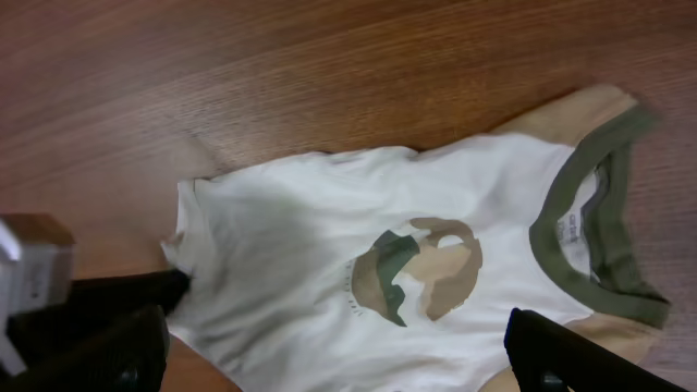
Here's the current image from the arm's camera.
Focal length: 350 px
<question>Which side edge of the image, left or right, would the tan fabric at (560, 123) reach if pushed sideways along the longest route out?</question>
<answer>left</answer>
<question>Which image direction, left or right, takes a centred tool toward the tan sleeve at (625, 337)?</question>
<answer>right</answer>
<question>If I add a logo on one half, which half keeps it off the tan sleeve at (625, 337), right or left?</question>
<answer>left</answer>
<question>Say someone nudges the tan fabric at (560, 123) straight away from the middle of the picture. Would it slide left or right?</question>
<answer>right</answer>
